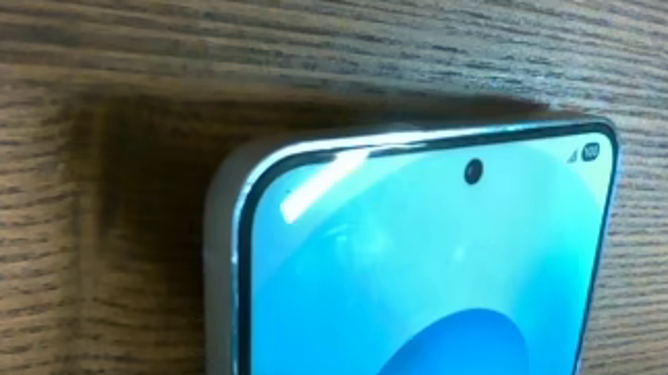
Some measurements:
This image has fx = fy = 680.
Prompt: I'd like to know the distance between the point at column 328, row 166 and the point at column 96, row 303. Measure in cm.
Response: I get 3.2 cm.

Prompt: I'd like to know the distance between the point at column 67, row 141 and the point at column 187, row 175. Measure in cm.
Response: I get 1.4 cm.

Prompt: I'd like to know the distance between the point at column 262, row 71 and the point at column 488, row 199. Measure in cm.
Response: I get 3.4 cm.

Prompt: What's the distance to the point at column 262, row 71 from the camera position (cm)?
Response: Looks like 8.4 cm.

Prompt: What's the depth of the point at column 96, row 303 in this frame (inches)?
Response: Looks like 3.2 in.

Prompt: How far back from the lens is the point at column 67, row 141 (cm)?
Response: The camera is 7.4 cm from the point at column 67, row 141.

